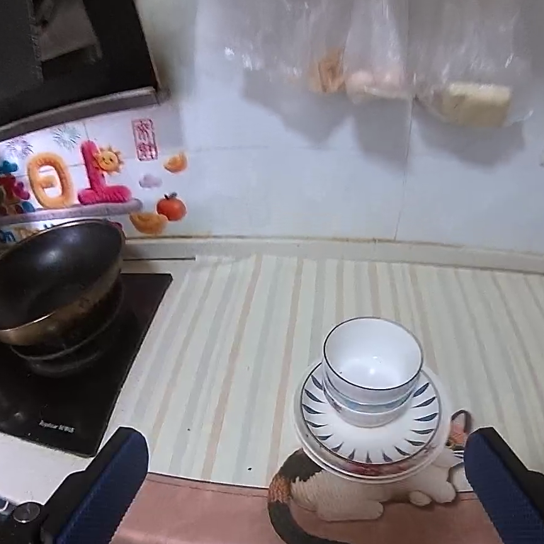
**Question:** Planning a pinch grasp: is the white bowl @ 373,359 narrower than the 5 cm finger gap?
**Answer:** No

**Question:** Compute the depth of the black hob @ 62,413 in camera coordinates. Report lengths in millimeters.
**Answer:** The depth is 496 mm.

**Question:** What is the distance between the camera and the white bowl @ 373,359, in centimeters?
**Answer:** That's 48.0 cm.

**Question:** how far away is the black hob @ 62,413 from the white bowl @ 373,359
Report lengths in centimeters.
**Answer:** approx 46.9 cm

